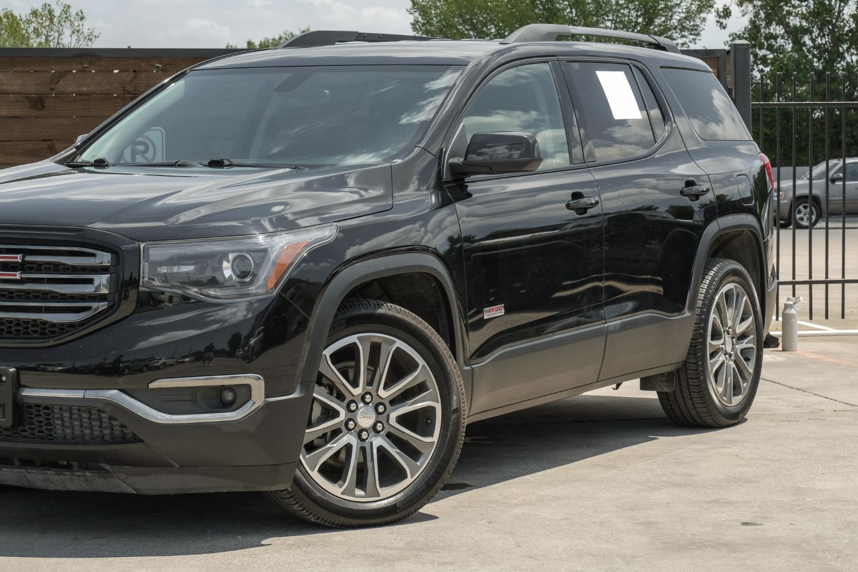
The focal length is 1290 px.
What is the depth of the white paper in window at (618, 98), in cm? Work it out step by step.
Edge pixels: (609, 70), (629, 120)
Real span ≈ 26.1 cm
Apparent span = √((629 - 609)² + (120 - 70)²) = 54 px
Distance from the camera = focal length × real span / apparent span = 1290 × 26.1 / 54 = 623.5 cm
